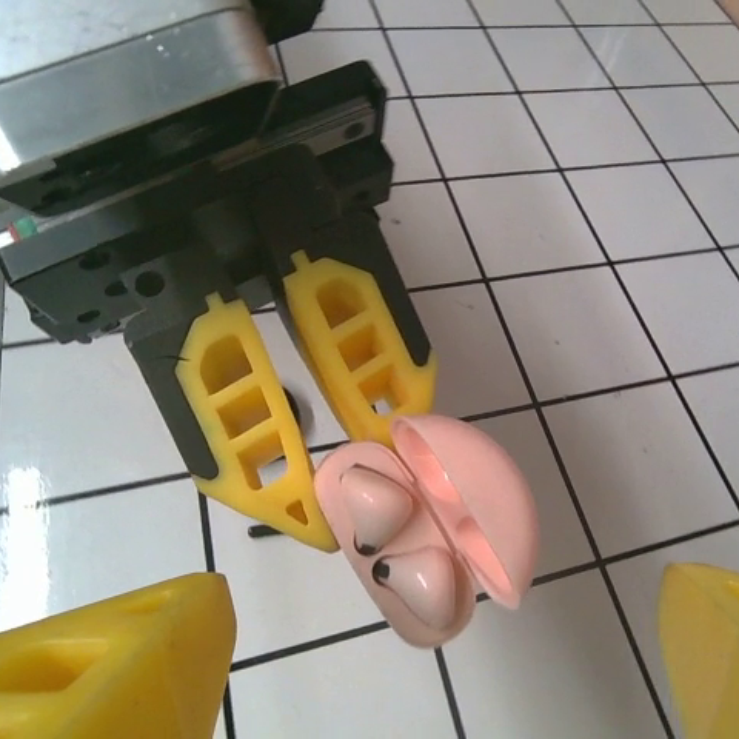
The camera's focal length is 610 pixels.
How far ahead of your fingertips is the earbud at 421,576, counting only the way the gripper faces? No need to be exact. Something like 1 inch.
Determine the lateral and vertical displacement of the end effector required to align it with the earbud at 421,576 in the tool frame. It's 0.4 centimetres to the left and 2.1 centimetres down.
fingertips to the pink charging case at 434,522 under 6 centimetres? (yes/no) yes
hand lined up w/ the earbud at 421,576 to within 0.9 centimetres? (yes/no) no
